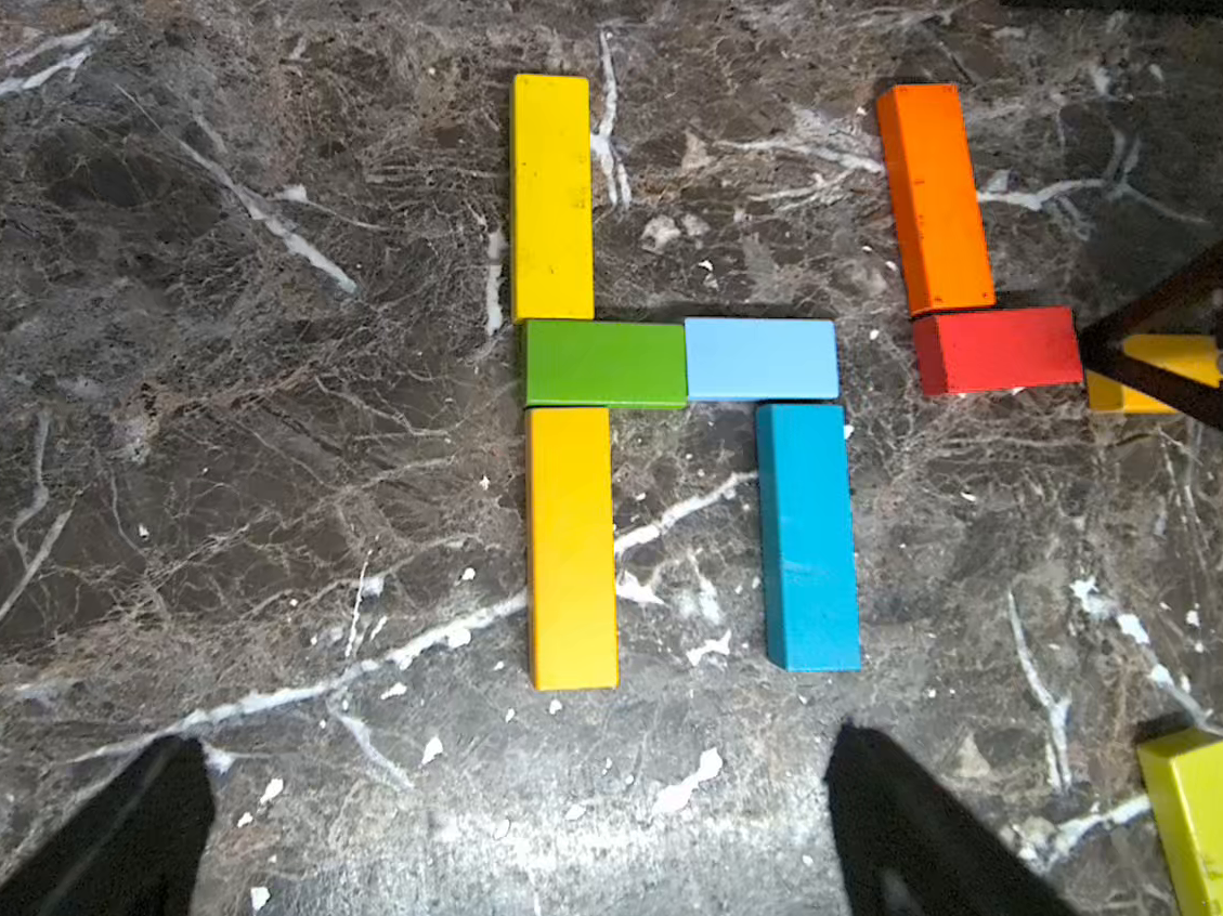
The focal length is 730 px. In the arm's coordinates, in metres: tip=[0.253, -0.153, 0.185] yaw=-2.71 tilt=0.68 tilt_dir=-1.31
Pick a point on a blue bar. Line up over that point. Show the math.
Blue bar: pixel (803, 466)
Spot straight below the gripper: (442, 598)
Offset right in the image: about 0.132 m
Offset up in the image: about 0.044 m
Image right, in the arm's axes = (cos(yaw), sin(yaw)) = (cos(-2.71), sin(-2.71)) = (-0.908, -0.418)
Image up, in the arm's axes = (-sin(yaw), cos(yaw)) = (0.418, -0.908)
Move = offset right * image right + offset up * image up = 0.132 * (-0.908, -0.418) + 0.044 * (0.418, -0.908) = (-0.101, -0.095) m
Goal = tip + move = (0.253, -0.153) + (-0.101, -0.095) = (0.152, -0.248) m
Length of the move = sqrt((-0.101)^2 + (-0.095)^2) = 0.139 m
Already lined up (within 0.02 m)? 0.139 >= 0.02, so no
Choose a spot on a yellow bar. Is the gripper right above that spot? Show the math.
Yellow bar: pixel (1222, 876)
Spot straight below the gripper: (442, 598)
Offset right in the image: about 0.287 m
Offset up in the image: about -0.096 m
Image right, in the arm's axes = (cos(yaw), sin(yaw)) = (cos(-2.71), sin(-2.71)) = (-0.908, -0.418)
Image up, in the arm's axes = (-sin(yaw), cos(yaw)) = (0.418, -0.908)
Move = offset right * image right + offset up * image up = 0.287 * (-0.908, -0.418) + (-0.096) * (0.418, -0.908) = (-0.301, -0.033) m
Goal = tip + move = (0.253, -0.153) + (-0.301, -0.033) = (-0.048, -0.186) m
Length of the move = sqrt((-0.301)^2 + (-0.033)^2) = 0.303 m
Lined up (within 0.02 m)? 0.303 >= 0.02, so no
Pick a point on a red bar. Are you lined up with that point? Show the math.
Red bar: pixel (976, 349)
Spot straight below the gripper: (442, 598)
Offset right in the image: about 0.208 m
Offset up in the image: about 0.087 m
Image right, in the arm's axes = (cos(yaw), sin(yaw)) = (cos(-2.71), sin(-2.71)) = (-0.908, -0.418)
Image up, in the arm's axes = (-sin(yaw), cos(yaw)) = (0.418, -0.908)
Move = offset right * image right + offset up * image up = 0.208 * (-0.908, -0.418) + 0.087 * (0.418, -0.908) = (-0.152, -0.166) m
Goal = tip + move = (0.253, -0.153) + (-0.152, -0.166) = (0.101, -0.319) m
Length of the move = sqrt((-0.152)^2 + (-0.166)^2) = 0.225 m
Lined up (within 0.02 m)? 0.225 >= 0.02, so no
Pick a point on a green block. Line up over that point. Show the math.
Green block: pixel (594, 362)
Spot straight below the gripper: (442, 598)
Offset right in the image: about 0.053 m
Offset up in the image: about 0.079 m
Image right, in the arm's axes = (cos(yaw), sin(yaw)) = (cos(-2.71), sin(-2.71)) = (-0.908, -0.418)
Image up, in the arm's axes = (-sin(yaw), cos(yaw)) = (0.418, -0.908)
Move = offset right * image right + offset up * image up = 0.053 * (-0.908, -0.418) + 0.079 * (0.418, -0.908) = (-0.015, -0.094) m
Goal = tip + move = (0.253, -0.153) + (-0.015, -0.094) = (0.238, -0.247) m
Length of the move = sqrt((-0.015)^2 + (-0.094)^2) = 0.095 m
Already lined up (within 0.02 m)? 0.095 >= 0.02, so no
